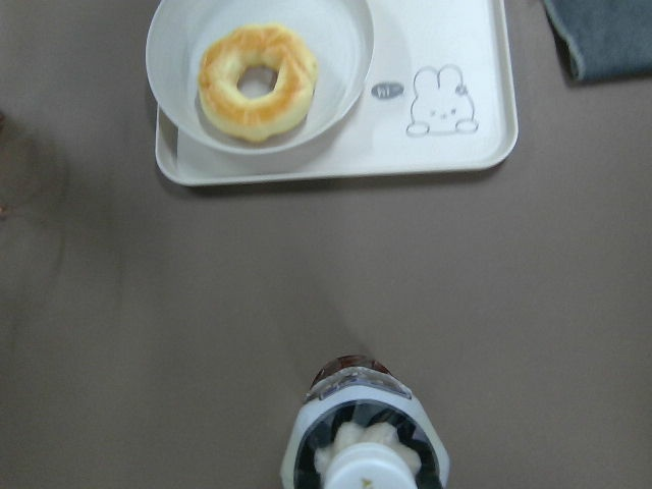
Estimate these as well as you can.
How far does the camera sit from the spot at (189, 122), in inches? Reply in plain English.
Roughly 16.0 in.
The spot at (560, 393) or the spot at (389, 73): which one is farther away from the camera? Reply in plain English.
The spot at (389, 73).
How far is the spot at (560, 393) to the spot at (189, 122), in inches? Reply in plain English.
14.5 in
Say the depth of the spot at (429, 282). (in inches) Reply in plain English.
Looks like 14.8 in.
At what distance from the camera does the spot at (256, 345) appear, in inches? Reply in plain English.
14.9 in.
